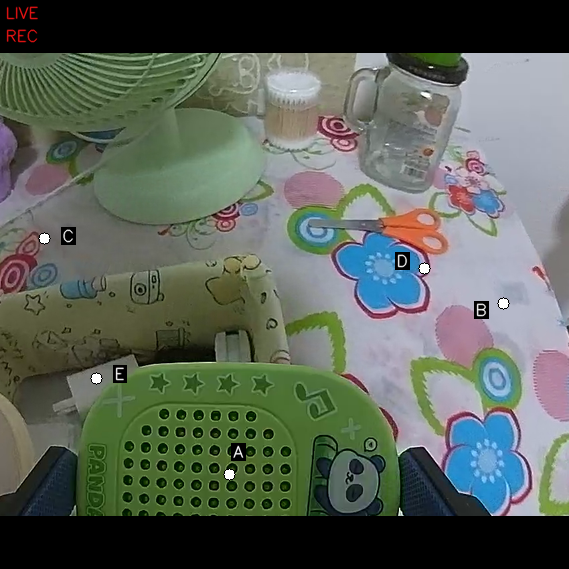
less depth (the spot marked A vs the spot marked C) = spot marked A
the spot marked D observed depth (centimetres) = 34.0
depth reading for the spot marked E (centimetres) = 22.2
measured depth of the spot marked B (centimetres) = 32.5
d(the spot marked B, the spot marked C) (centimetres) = 42.4
